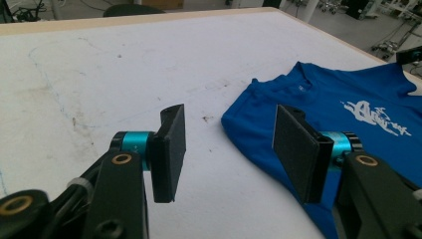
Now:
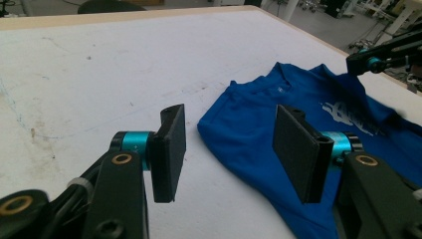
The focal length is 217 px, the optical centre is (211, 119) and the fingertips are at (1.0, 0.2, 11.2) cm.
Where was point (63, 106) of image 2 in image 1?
[98, 98]
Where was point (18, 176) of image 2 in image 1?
[63, 158]
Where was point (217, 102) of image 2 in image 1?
[240, 98]
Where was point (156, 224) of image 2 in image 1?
[184, 207]
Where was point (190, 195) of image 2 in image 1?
[215, 183]
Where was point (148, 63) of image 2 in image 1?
[173, 61]
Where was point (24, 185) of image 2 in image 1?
[68, 167]
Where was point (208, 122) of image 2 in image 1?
[231, 117]
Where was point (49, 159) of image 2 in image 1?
[88, 145]
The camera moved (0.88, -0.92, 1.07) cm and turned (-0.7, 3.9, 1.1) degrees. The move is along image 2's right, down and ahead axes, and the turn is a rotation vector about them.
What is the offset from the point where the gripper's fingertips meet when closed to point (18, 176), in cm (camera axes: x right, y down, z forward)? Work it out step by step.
Same point in image 1: (63, 158)
Lens distortion: small
Corrected for the turn = (63, 158) rotated by (0.7, -3.9, -1.1) degrees = (41, 160)
Disparity in x = 41 − 18 = 23 px
Pixels from centre = 41 − 211 = -170 px
Depth = (focal length × move right − pixels from centre × move ahead) / disparity = (217 × 0.88 − (-170) × 1.07) / 23 = (190.96 − (-181.9)) / 23 = 372.86 / 23 = 16.2 cm
Right of the camera ≈ -14.6 cm
Down from the camera ≈ 4.3 cm
From the fingertips = (right, down, depth) − fingertips = (-14.6, 4.3, 16.2) − (1.0, 0.2, 11.2) = (-15.6, 4.1, 5.0) cm
Would closing now pinch that exact spot? no
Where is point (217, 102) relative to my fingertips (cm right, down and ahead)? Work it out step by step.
Same point in image 1: (240, 98)
Lens distortion: small
Corrected for the turn = (240, 98) rotated by (0.7, -3.9, -1.1) degrees = (225, 95)
Disparity in x = 225 − 217 = 8 px, too small to triangulate
Depth by eye ≈ 26.4 cm
Right of the camera = (x − centre x) × depth / focal length = (217 − 211) × 26.4 / 217 = 0.7 cm
Down from the camera = (y − centre y) × depth / focal length = (102 − 119) × 26.4 / 217 = -2.1 cm
From the fingertips = (right, down, depth) − fingertips = (0.7, -2.1, 26.4) − (1.0, 0.2, 11.2) = (-0.3, -2.3, 15.2) cm
Would closing now pinch that exact spot? no
